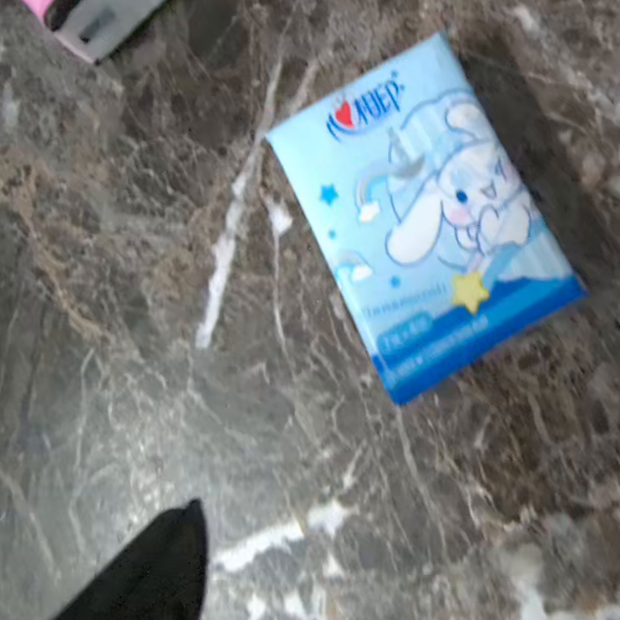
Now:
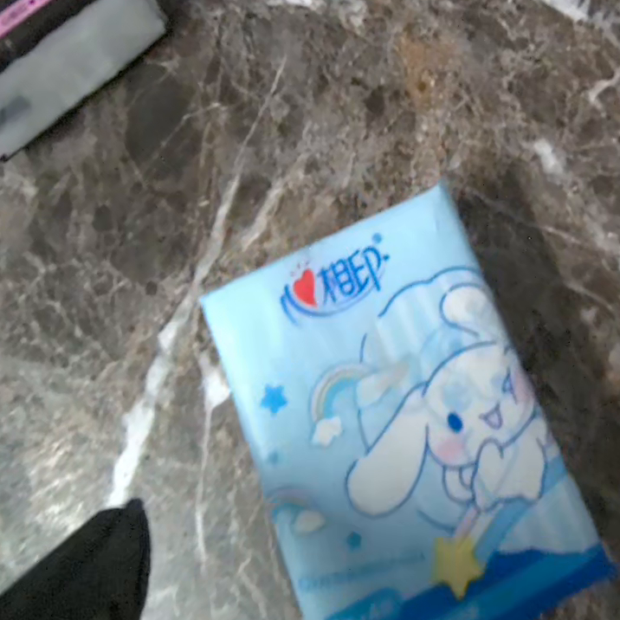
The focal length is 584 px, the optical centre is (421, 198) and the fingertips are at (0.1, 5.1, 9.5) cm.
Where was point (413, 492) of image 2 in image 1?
[435, 247]
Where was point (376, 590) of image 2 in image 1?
[413, 314]
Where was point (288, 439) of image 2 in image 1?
[341, 220]
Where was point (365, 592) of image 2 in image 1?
[406, 315]
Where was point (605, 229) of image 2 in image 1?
[575, 69]
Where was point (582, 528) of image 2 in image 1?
[559, 262]
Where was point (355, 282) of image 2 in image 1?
[381, 107]
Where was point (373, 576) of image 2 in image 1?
[411, 304]
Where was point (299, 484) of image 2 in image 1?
[352, 249]
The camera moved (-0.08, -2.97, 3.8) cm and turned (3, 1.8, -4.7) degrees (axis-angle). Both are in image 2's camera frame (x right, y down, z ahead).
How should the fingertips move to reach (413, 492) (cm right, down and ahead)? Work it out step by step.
Same point in image 1: (435, 247)
Lens distortion: small
With the camera's turn undone = (435, 247) rotated by (-3, -1.8, 4.7) degrees = (411, 278)
Disparity in y = 278 − 492 = -214 px
Pixels from centre = 278 − 198 = 80 px
Depth = (focal length × move down − pixels from centre × move ahead) / disparity = (584 × (-2.97) − 80 × 3.8) / (-214) = (-1734.48 − 304) / (-214) = -2038.48 / (-214) = 9.5 cm
Right of the camera ≈ -0.1 cm
Down from the camera ≈ 4.5 cm
From the fingertips = (right, down, depth) − fingertips = (-0.1, 4.5, 9.5) − (0.1, 5.1, 9.5) = (-0.2, -0.6, 0.0) cm
If I closed now, would that point be between the fingertips? yes
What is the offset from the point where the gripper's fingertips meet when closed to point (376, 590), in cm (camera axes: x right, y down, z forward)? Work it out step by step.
Same point in image 1: (413, 314)
Lens distortion: small
With the camera's turn undone = (413, 314) rotated by (-3, -1.8, 4.7) degrees = (384, 344)
Disparity in y = 344 − 590 = -246 px
Pixels from centre = 344 − 198 = 146 px
Depth = (focal length × move down − pixels from centre × move ahead) / disparity = (584 × (-2.97) − 146 × 3.8) / (-246) = (-1734.48 − 554.8) / (-246) = -2289.28 / (-246) = 9.3 cm
Right of the camera ≈ -0.7 cm
Down from the camera ≈ 5.8 cm
From the fingertips = (right, down, depth) − fingertips = (-0.7, 5.8, 9.3) − (0.1, 5.1, 9.5) = (-0.8, 0.7, -0.2) cm
If I closed now, would that point be between the fingertips? yes
